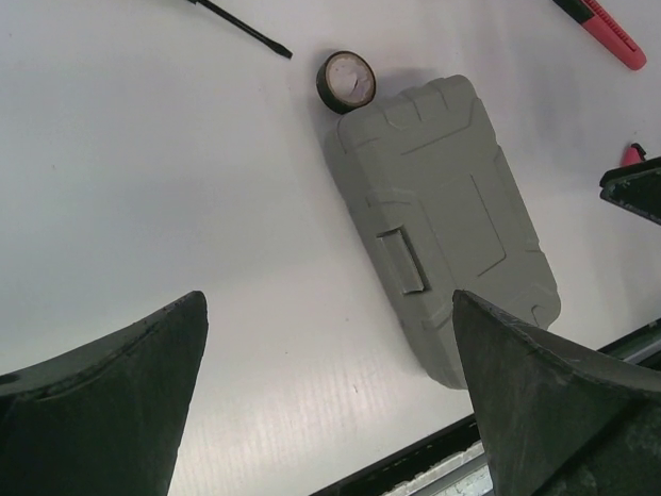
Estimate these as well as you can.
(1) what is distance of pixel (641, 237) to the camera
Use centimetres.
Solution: 44.2 cm.
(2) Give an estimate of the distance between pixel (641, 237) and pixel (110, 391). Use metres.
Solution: 0.525 m.
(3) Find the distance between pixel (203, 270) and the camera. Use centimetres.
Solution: 24.6 cm.
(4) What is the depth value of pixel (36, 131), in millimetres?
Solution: 218 mm.
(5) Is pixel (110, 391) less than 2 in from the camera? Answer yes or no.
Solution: No.
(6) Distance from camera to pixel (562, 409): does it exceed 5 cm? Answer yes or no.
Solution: Yes.
